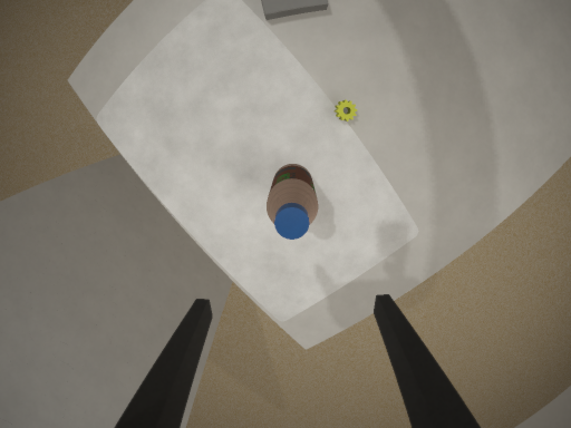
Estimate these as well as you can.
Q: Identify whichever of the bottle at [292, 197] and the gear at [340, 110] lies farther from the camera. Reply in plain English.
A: Probably the gear.
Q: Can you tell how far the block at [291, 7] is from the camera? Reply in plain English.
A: Close to 27.8 cm.
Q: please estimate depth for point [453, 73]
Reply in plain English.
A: The depth is 31.6 cm.
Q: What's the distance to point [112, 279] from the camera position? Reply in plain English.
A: Estimated at 60.3 cm.
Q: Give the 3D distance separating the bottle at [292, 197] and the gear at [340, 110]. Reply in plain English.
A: Looks like 14.1 cm.
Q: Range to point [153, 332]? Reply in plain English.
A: 61.5 cm, roughly.
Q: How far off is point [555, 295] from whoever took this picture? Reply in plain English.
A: Roughly 137.0 cm from the viewpoint.
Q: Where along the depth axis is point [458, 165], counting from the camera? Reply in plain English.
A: Point [458, 165] sits about 36.2 cm away.
